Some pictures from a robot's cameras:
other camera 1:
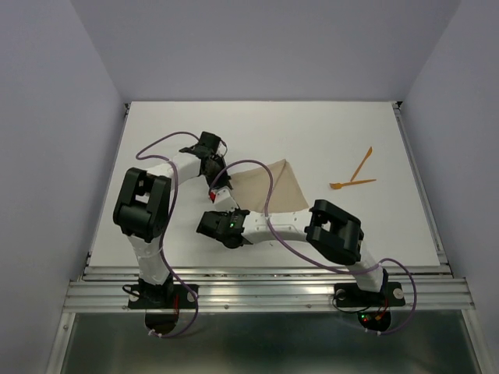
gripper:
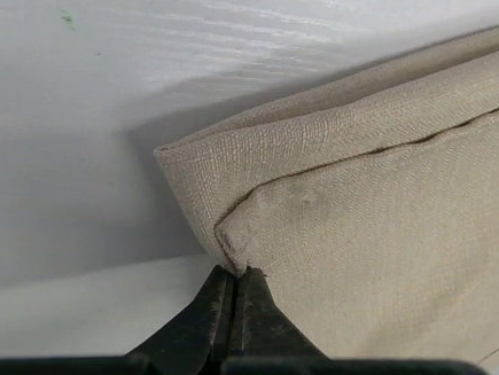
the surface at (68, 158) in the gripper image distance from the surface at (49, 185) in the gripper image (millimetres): 10
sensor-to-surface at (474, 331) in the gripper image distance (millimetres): 266
